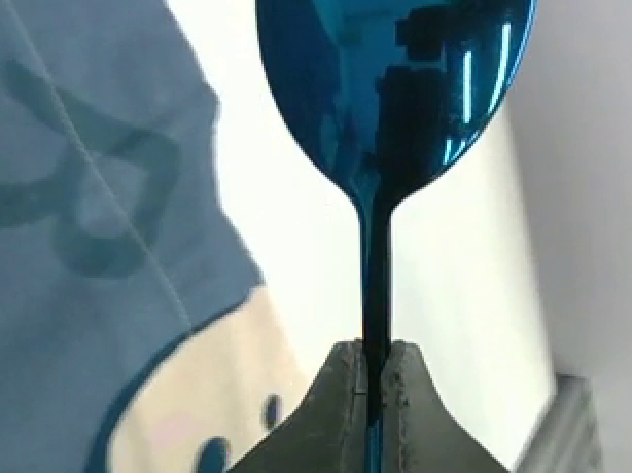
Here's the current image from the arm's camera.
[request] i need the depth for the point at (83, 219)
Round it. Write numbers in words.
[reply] Twenty-two centimetres
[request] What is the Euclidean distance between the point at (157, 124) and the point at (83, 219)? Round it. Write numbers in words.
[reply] Four centimetres
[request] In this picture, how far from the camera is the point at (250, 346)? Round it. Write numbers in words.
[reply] Twenty-eight centimetres
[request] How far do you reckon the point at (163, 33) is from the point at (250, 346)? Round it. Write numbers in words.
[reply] Eleven centimetres
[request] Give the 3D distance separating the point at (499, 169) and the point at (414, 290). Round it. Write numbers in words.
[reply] Thirteen centimetres
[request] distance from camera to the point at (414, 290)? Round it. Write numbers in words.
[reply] Thirty-eight centimetres
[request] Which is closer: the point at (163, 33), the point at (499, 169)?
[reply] The point at (163, 33)
